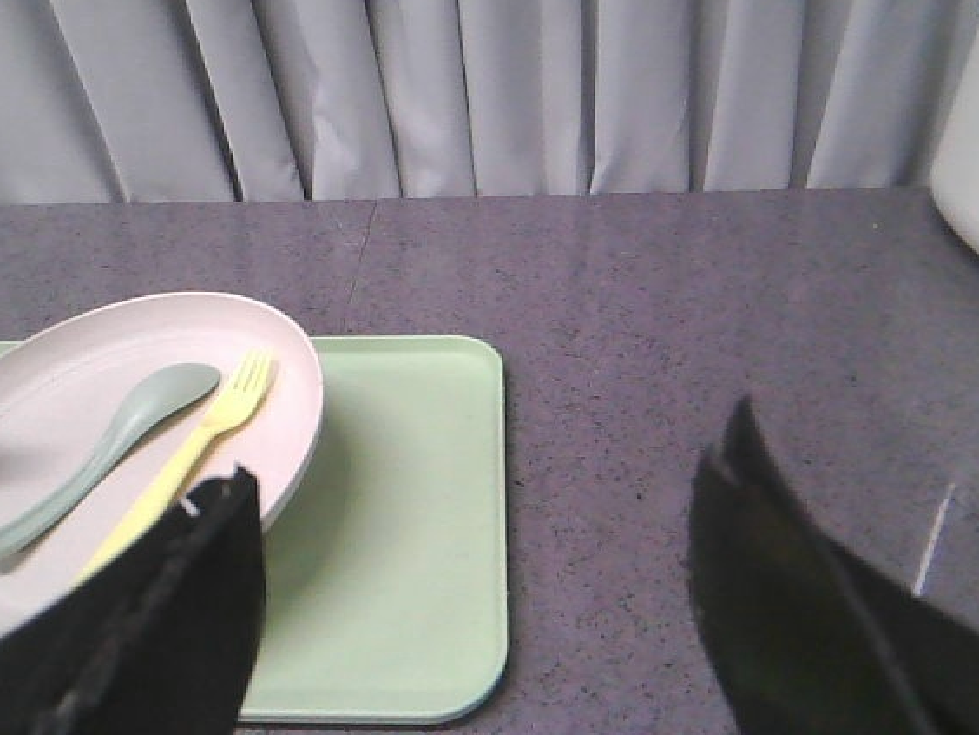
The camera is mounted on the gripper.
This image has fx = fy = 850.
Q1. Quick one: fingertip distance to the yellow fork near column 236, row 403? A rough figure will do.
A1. I'd put it at 38 cm.

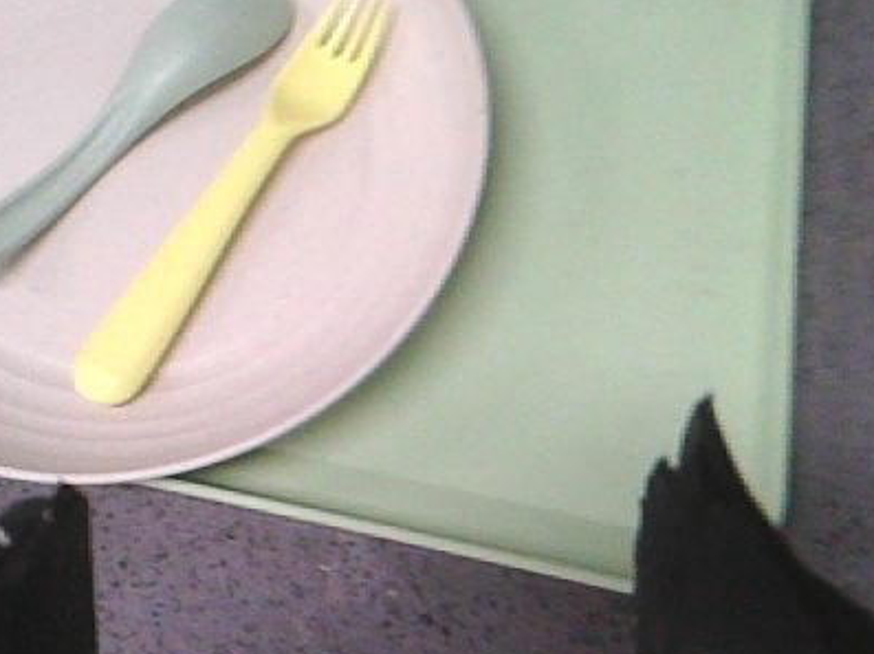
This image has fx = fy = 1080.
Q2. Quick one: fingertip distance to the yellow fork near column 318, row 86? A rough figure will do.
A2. I'd put it at 26 cm.

